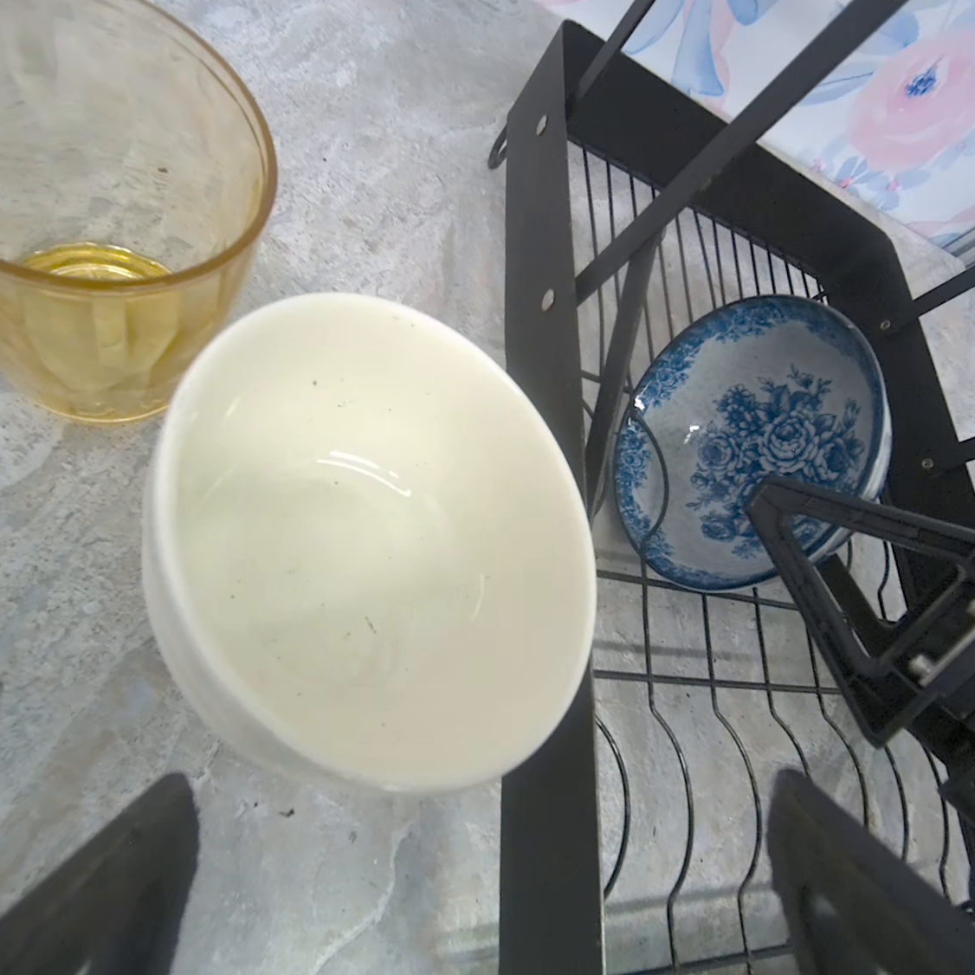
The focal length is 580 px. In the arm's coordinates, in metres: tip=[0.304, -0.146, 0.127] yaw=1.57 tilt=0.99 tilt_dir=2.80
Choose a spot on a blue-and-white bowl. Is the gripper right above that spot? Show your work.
Blue-and-white bowl: at (758, 396)
Going straight down, the gripper lands at: (421, 799)
Offset right in the image ≈ 0.175 m
Offset up in the image ≈ 0.149 m
Image right, in the arm's axes = (cos(yaw), sin(yaw)) = (cos(1.57), sin(1.57)) = (0.001, 1.000)
Image up, in the arm's axes = (-sin(yaw), cos(yaw)) = (-1.000, 0.001)
Move = offset right × image right + offset up × image up = 0.175 × (0.001, 1.000) + 0.149 × (-1.000, 0.001) = (-0.149, 0.175) m
Target = tip + move = (0.304, -0.146) + (-0.149, 0.175) = (0.155, 0.029) m
Length of the move = √((-0.149)² + 0.175²) = 0.230 m
Lined up (within 0.02 m)? 0.230 ≥ 0.02, so no
